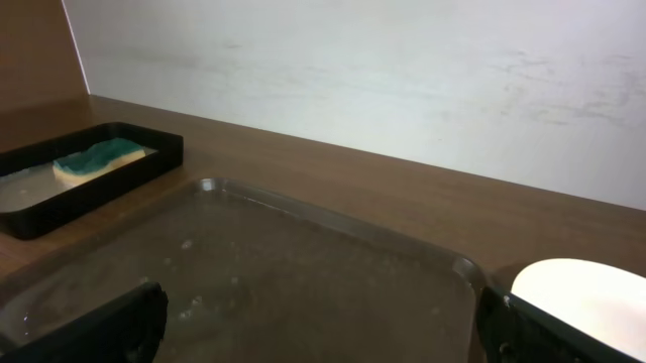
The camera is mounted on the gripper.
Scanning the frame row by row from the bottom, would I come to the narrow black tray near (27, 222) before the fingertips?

No.

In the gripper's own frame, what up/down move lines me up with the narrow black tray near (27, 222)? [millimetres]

The gripper should go 124 mm down.

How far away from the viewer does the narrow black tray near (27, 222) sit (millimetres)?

Roughly 365 mm from the viewpoint.

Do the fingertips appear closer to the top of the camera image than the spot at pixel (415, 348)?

Yes.

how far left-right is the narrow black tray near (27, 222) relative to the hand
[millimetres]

Looks like 331 mm to the left.

